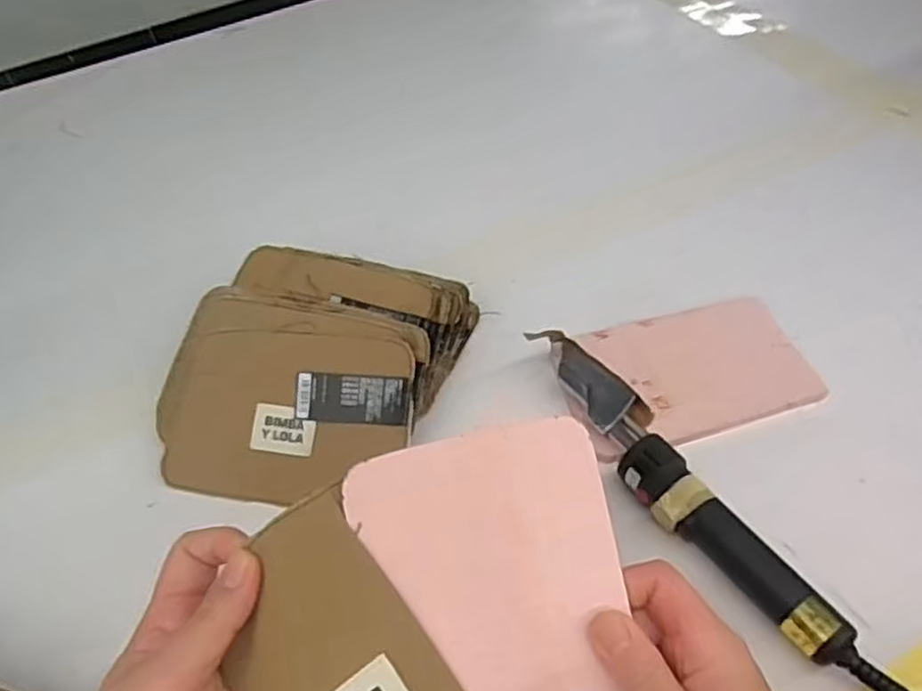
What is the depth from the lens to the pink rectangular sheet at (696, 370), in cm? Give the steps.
Edge pixels: (568, 409), (800, 350)
Actual size parallel to the image plane ≈ 18.1 cm
Size in the image = √((800 − 568)² + (409 − 350)²) = 239 px
Focal length ≈ 710 px
Distance = focal length × actual size / size in the image = 710 × 18.1 / 239 = 53.8 cm
